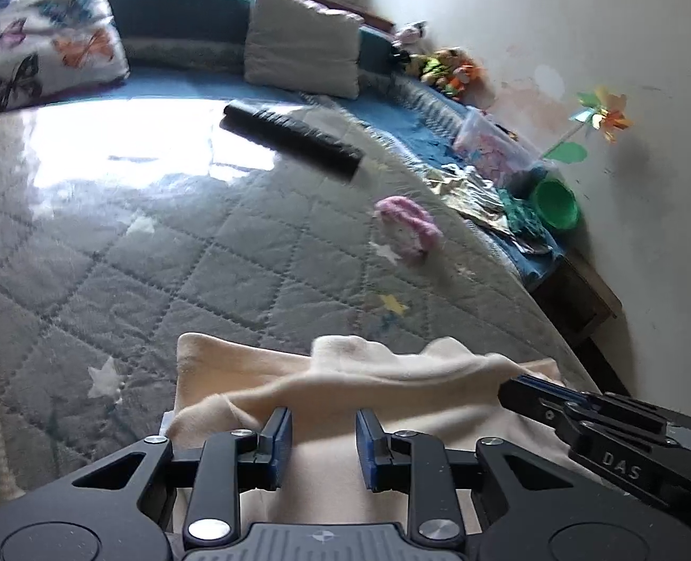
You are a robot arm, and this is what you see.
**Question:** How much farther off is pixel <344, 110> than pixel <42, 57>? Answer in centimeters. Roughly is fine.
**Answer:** 85

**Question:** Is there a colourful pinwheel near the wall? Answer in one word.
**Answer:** Yes

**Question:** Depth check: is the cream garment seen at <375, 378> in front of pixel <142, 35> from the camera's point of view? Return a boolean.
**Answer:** True

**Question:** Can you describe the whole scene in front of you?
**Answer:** You are looking across a grey quilted surface with a star pattern, with a piece of cream fabric lying right by your gripper. Further away are a dark, long object and a fuzzy pink ring. Cushions, a pinwheel, a green container and other colourful items sit around the far edges.

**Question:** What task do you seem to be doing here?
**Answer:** You seem to be handling or folding a piece of cream fabric on a quilted surface.

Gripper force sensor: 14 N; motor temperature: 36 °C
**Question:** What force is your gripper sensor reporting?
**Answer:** 14 N

